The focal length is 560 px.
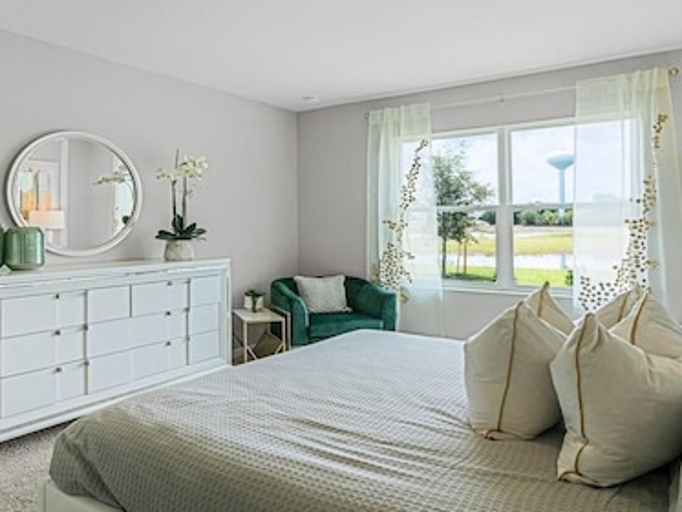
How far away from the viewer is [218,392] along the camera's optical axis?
2.03m

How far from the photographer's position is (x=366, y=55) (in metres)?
3.83

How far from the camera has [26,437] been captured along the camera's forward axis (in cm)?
307

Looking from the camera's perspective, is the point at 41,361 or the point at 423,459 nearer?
the point at 423,459

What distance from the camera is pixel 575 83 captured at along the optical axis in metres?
4.27

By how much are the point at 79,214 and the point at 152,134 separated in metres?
0.86

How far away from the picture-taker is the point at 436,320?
16.2 feet

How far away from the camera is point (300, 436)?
1650mm

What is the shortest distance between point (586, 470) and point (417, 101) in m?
4.00

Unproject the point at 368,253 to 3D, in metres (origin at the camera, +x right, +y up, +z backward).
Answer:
(0.23, 0.03, -5.19)

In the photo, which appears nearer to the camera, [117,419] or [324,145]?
[117,419]

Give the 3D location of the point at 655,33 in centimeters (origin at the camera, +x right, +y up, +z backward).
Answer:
(191, 137, -359)

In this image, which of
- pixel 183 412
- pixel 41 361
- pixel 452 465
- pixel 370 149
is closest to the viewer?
pixel 452 465

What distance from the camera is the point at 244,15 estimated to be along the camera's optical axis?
2.99 meters

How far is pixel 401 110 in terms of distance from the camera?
196 inches

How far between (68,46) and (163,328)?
1.93m

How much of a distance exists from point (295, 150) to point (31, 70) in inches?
108

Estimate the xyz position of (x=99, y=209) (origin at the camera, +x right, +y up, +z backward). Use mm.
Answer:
(-1681, 323, -3764)

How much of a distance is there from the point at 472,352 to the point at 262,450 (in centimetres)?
70

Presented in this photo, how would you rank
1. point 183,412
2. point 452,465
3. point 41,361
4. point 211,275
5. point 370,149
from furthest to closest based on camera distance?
point 370,149 > point 211,275 > point 41,361 > point 183,412 > point 452,465

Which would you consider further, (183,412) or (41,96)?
(41,96)

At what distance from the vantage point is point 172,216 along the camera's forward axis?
170 inches

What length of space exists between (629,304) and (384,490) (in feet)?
3.47
